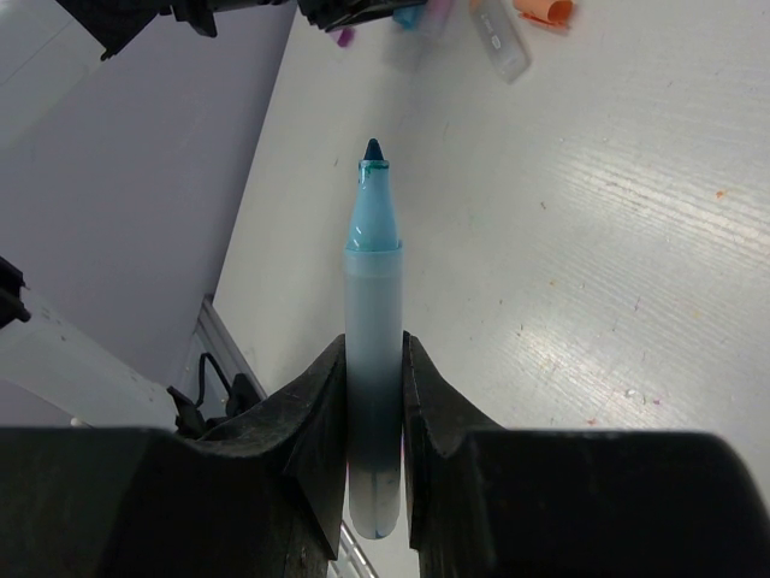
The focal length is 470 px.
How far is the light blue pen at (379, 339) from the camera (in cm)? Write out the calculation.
True size: about 1.4 cm
Opposite edges: (345, 339), (402, 339)
Size in pixels = 402 - 345 = 57 px
Distance = focal length * true size / size in pixels = 470 * 1.4 / 57 = 11.5 cm
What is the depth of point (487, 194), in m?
0.373
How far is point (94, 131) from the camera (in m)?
0.602
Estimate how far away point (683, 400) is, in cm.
25.9
